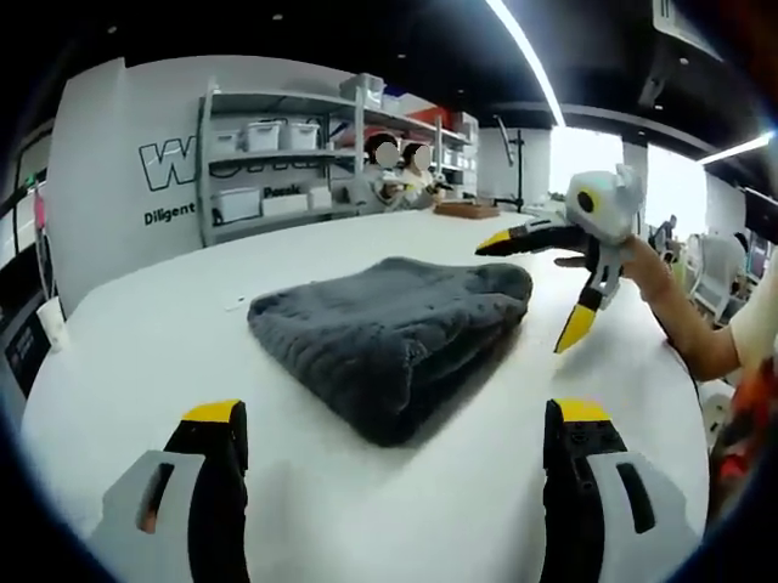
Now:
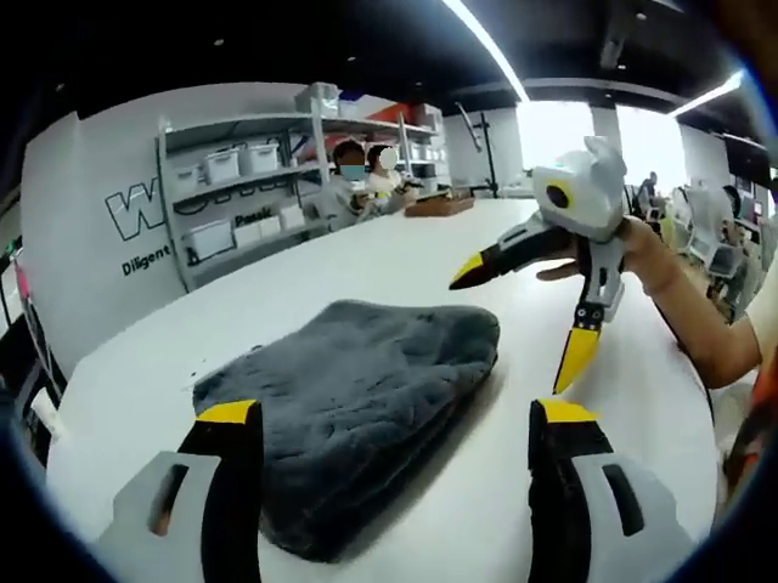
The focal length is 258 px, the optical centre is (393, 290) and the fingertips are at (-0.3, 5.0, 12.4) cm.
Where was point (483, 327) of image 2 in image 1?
[521, 279]
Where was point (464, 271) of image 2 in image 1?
[492, 241]
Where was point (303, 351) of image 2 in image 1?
[365, 286]
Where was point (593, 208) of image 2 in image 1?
[611, 218]
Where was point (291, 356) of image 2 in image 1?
[354, 288]
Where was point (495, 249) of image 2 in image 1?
[521, 229]
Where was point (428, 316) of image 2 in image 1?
[476, 271]
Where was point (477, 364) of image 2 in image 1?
[517, 301]
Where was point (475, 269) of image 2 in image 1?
[502, 241]
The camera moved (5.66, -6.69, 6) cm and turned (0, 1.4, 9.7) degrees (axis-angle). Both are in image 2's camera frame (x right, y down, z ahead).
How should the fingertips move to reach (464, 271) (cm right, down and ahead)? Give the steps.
In image 1: (492, 241)
Lens distortion: too large to triangulate
Estimated depth ≈ 26.0 cm
Right of the camera ≈ 7.4 cm
Down from the camera ≈ -2.0 cm
From the fingertips = (right, down, depth) - fingertips = (7.4, -2.0, 26.0) - (-0.3, 5.0, 12.4) = (7.7, -7.0, 13.6) cm
Would the fingertips close on that exact spot? no
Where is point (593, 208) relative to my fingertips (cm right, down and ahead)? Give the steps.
In image 1: (611, 218)
Lens distortion: too large to triangulate
Estimated depth ≈ 14.2 cm
Right of the camera ≈ 15.0 cm
Down from the camera ≈ -6.2 cm
From the fingertips = (right, down, depth) - fingertips = (15.0, -6.2, 14.2) - (-0.3, 5.0, 12.4) = (15.3, -11.2, 1.8) cm
Would the fingertips close on that exact spot? no
